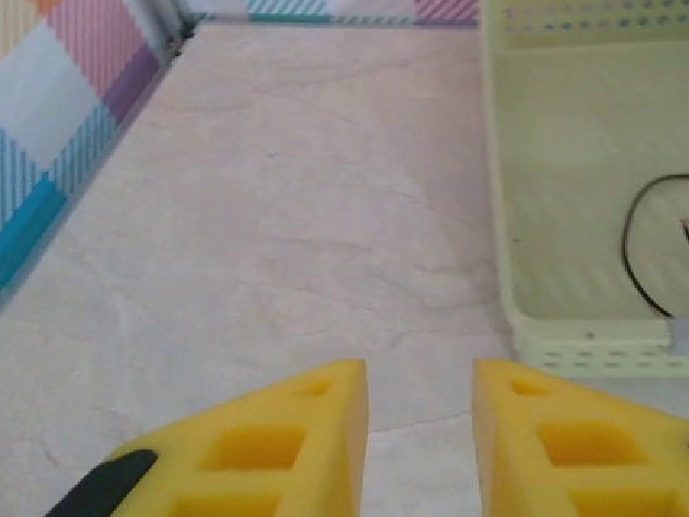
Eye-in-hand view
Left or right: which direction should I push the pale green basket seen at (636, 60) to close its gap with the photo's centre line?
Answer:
left
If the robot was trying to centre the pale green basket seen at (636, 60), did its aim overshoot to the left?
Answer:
yes
